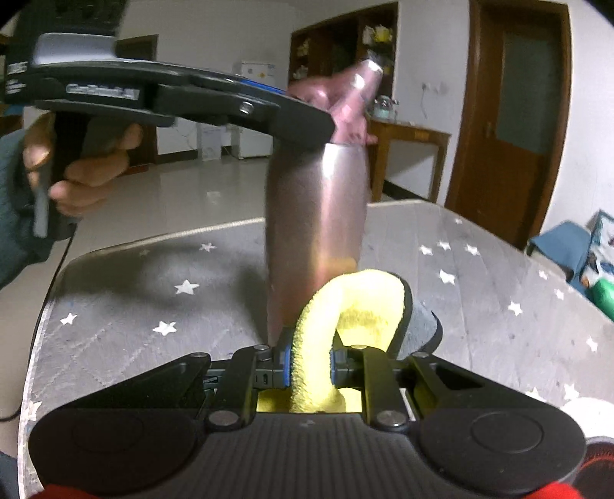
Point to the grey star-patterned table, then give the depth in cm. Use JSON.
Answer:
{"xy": [154, 276], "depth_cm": 29.2}

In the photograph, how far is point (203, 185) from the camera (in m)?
3.095

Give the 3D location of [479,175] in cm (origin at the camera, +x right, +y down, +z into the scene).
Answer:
(167.2, -95.4, 233.1)

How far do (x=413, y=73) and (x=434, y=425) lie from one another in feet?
10.686

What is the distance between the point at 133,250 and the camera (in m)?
0.337

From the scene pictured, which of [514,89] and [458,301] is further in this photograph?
[514,89]

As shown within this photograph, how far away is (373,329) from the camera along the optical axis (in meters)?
0.139

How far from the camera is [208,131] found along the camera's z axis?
4.029 metres

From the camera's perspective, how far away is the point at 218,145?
4192 mm

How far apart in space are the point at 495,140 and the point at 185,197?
3118 mm

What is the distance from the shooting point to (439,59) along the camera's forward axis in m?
1.991

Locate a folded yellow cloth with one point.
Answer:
[345,307]

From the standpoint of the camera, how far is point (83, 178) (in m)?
0.124

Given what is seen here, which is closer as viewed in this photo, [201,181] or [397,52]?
[397,52]

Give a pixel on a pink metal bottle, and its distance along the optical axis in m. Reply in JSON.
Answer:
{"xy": [315, 227], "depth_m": 0.152}

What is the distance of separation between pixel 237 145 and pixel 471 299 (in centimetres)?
465.7

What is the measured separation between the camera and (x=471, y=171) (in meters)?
2.297

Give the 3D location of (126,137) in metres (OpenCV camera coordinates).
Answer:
(-0.107, -0.081, 0.132)

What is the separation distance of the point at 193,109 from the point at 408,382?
130mm
